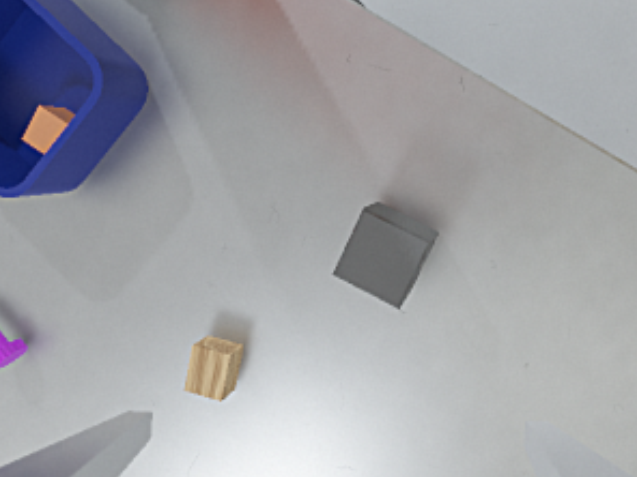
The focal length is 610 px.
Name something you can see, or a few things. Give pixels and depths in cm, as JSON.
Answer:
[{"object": "block", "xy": [386, 254], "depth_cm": 30.0}, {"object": "tray", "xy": [13, 74], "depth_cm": 39.0}]

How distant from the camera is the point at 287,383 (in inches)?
14.48

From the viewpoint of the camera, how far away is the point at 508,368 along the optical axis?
328mm

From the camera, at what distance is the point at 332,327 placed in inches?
13.97

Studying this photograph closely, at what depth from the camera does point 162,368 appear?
390 mm

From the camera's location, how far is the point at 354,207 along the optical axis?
0.341m

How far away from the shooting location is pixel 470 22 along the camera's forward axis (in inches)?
34.19

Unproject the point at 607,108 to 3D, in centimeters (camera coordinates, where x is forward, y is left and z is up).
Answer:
(82.7, -42.0, 18.7)

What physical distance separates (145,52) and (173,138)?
53mm

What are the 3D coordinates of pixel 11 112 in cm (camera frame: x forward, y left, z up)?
(39.4, 18.5, 7.8)

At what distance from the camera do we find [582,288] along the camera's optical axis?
0.310 metres

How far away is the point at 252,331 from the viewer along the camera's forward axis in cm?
37.0
